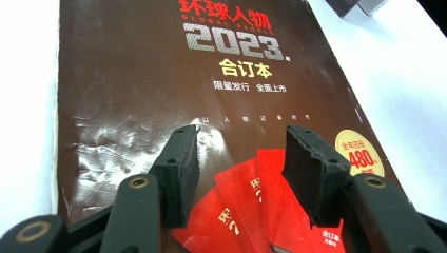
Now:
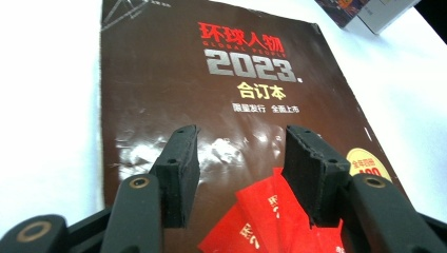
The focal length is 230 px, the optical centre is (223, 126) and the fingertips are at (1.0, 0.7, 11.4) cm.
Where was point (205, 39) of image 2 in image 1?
[184, 12]
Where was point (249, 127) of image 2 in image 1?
[231, 105]
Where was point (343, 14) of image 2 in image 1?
out of view
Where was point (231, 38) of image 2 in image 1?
[213, 12]
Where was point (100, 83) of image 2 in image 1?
[59, 55]
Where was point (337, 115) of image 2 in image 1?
[327, 95]
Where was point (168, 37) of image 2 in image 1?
[141, 8]
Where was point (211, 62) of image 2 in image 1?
[191, 37]
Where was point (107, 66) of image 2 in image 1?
[67, 37]
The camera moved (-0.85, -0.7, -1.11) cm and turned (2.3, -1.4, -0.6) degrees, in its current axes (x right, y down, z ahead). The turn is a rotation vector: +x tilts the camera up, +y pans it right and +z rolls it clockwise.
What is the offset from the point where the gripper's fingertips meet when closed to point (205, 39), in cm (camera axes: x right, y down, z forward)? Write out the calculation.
In image 1: (184, 12)
Lens distortion: small
With the camera's turn undone = (184, 12) rotated by (-2.3, 1.4, 0.6) degrees = (192, 23)
Disparity in y = 23 - 39 = -16 px
Pixels from centre = 23 - 126 = -103 px
Depth = (focal length * move down - pixels from centre * move ahead) / disparity = (230 * (-0.7) - (-103) * (-1.11)) / (-16) = (-161 - 114.33) / (-16) = -275.33 / (-16) = 17.2 cm
Right of the camera = (x - centre x) * depth / focal length = (205 - 223) * 17.2 / 230 = -1.3 cm
Down from the camera = (y - centre y) * depth / focal length = (39 - 126) * 17.2 / 230 = -6.5 cm
Offset = (right, down, depth) - fingertips = (-1.3, -6.5, 17.2) - (1.0, 0.7, 11.4) = (-2.3, -7.2, 5.8) cm
Would closing now pinch that exact spot? no
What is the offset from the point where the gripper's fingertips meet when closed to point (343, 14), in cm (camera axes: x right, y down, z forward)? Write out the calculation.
In image 1: out of view, so can't triangulate
Depth ≈ 28.4 cm
Right of the camera ≈ 15.0 cm
Down from the camera ≈ -14.1 cm
Offset = (right, down, depth) - fingertips = (15.0, -14.1, 28.4) - (1.0, 0.7, 11.4) = (14.0, -14.8, 17.0) cm
Would closing now pinch that exact spot? no
